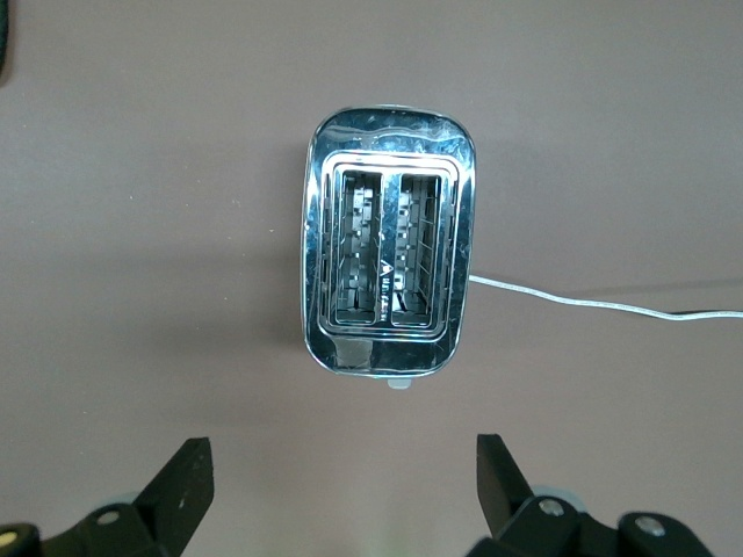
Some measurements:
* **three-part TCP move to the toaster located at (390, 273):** Right 1.1 inches, up 1.5 inches and forward 10.1 inches.
